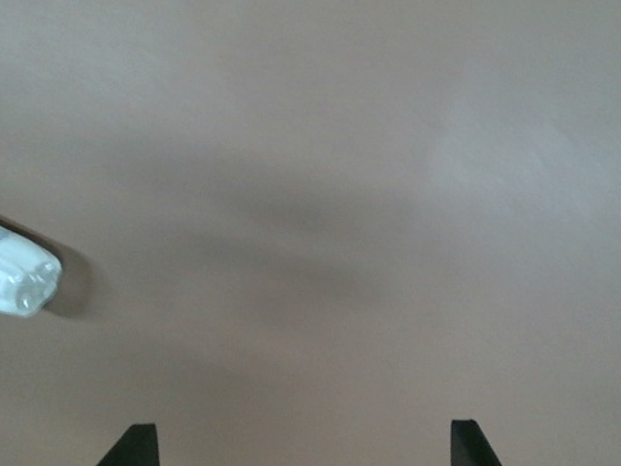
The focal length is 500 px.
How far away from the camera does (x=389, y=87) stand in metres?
0.448

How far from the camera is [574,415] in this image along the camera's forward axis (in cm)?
44.1

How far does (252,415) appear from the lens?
51.1 centimetres

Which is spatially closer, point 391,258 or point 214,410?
point 391,258

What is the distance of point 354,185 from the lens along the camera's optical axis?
0.464m

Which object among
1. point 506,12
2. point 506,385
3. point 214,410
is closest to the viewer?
point 506,12

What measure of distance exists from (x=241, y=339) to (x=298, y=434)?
113 millimetres

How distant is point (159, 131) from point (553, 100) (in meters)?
0.368

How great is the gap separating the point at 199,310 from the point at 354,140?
23.1cm

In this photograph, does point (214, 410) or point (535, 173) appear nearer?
point (535, 173)

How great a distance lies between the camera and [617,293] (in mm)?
422

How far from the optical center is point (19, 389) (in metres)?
0.570

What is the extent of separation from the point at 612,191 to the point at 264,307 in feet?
1.101

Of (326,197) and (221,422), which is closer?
(326,197)

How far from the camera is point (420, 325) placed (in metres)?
0.464

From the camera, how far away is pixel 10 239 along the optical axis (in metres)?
0.509

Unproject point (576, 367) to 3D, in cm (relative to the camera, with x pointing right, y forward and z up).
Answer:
(24.4, 43.6, -12.3)

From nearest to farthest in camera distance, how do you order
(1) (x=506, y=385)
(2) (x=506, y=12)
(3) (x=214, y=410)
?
(2) (x=506, y=12) → (1) (x=506, y=385) → (3) (x=214, y=410)

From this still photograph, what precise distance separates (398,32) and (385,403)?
1.141 feet

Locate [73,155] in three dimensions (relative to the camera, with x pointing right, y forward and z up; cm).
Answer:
(-24.3, 52.4, 7.9)

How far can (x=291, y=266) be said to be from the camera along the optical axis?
485 mm

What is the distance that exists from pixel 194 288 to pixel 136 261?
0.068 meters

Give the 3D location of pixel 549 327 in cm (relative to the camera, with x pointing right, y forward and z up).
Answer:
(21.8, 43.8, -8.7)
